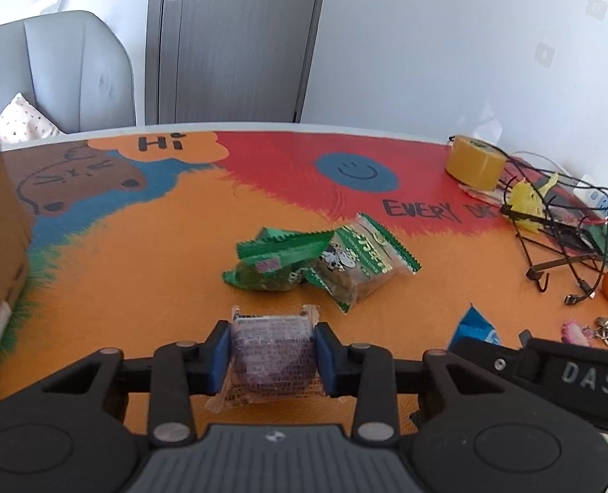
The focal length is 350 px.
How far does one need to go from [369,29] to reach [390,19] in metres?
0.145

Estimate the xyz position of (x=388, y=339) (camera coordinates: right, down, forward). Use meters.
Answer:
(0.052, 0.056, 0.203)

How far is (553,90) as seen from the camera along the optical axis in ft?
1.901

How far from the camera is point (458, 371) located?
8.9cm

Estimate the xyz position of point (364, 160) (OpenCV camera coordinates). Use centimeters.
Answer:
(7.3, -10.3, 40.5)

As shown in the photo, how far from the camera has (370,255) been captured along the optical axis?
0.226 meters

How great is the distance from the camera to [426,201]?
35.6 centimetres

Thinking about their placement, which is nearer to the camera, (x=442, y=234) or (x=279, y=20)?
(x=442, y=234)

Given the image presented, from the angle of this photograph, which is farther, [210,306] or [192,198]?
[192,198]

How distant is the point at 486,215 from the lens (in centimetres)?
36.5

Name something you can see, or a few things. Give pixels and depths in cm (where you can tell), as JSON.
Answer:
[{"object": "yellow tape roll", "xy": [473, 163], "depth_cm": 40.4}, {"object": "blue snack packet", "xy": [476, 332]}, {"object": "clear-wrapped dark purple snack cake", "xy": [272, 356]}, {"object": "green snack packet", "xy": [274, 262], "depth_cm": 18.4}]

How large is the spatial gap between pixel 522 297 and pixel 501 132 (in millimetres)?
673

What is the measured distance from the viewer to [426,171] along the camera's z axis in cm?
42.2

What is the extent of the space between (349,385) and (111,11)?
5.947 feet

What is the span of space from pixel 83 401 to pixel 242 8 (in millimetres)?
1837

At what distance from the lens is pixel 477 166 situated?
40.2 centimetres

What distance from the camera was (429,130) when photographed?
100.8 cm

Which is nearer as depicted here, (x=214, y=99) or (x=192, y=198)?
(x=192, y=198)
